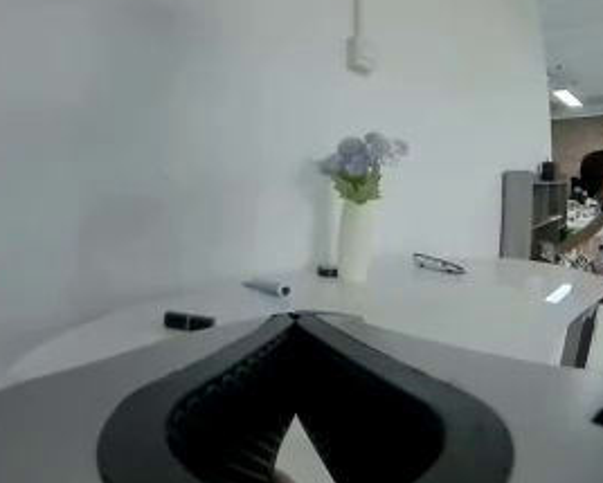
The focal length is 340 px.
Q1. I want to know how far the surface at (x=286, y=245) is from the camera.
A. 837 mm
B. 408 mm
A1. A.

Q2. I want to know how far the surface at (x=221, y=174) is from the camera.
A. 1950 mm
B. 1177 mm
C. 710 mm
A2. C.

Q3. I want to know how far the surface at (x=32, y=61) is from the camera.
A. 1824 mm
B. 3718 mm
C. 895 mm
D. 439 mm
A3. D.

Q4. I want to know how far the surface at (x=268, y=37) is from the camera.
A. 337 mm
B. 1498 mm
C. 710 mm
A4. C.

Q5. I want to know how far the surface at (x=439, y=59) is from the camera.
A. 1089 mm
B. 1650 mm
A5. A.

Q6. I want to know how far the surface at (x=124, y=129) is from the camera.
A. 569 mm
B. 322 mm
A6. A.

